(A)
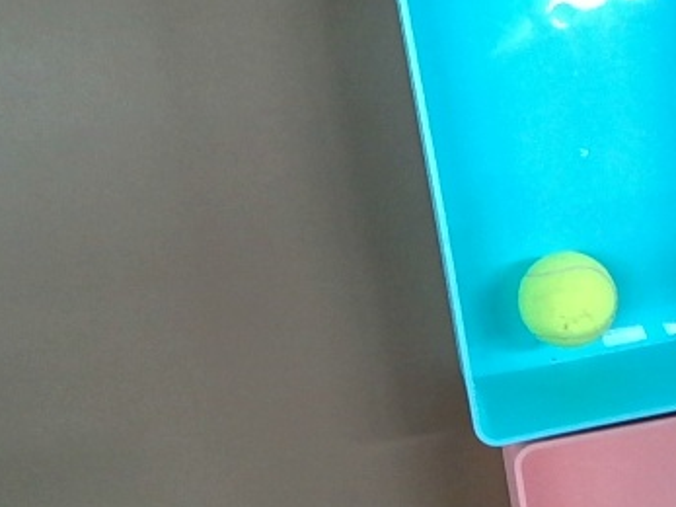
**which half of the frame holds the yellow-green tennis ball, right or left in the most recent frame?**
Right.

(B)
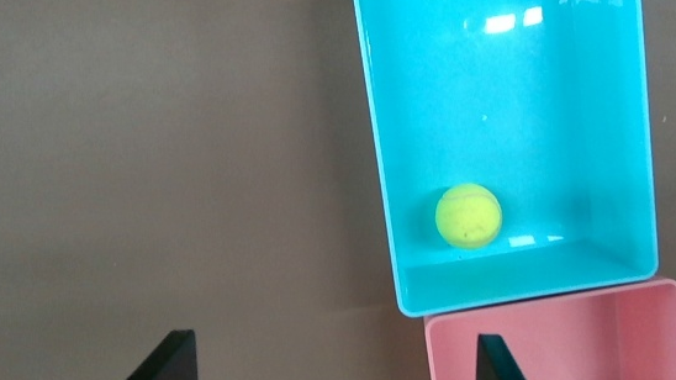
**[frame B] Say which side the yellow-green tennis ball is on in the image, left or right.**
Right.

